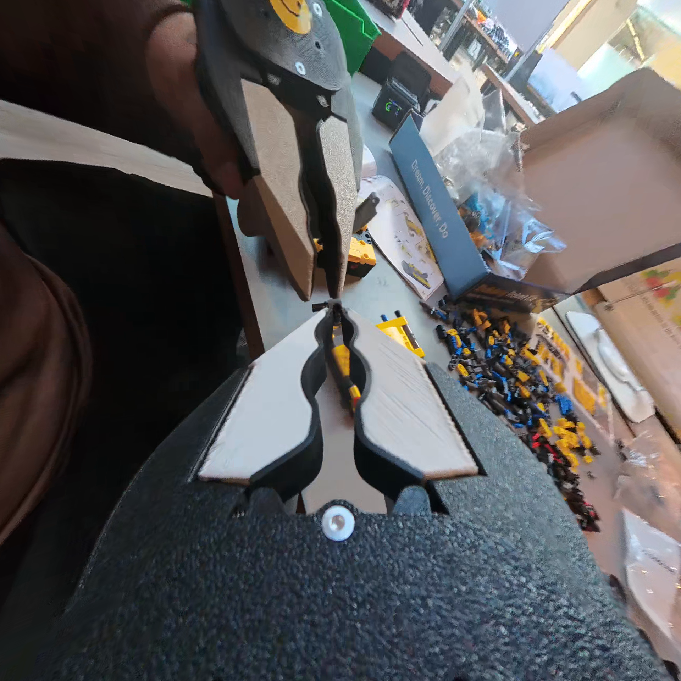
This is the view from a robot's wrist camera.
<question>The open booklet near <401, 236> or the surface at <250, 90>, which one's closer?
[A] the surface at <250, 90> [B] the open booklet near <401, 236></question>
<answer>A</answer>
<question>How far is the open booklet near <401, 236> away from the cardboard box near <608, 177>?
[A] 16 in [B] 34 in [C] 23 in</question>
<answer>A</answer>
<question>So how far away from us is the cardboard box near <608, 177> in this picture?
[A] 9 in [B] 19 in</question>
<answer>B</answer>
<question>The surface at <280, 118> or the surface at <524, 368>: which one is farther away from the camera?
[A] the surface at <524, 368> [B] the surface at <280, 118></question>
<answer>A</answer>
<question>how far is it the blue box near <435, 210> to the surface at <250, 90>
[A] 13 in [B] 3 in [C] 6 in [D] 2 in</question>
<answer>A</answer>
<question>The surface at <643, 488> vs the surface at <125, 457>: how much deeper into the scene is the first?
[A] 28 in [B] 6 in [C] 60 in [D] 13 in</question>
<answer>B</answer>
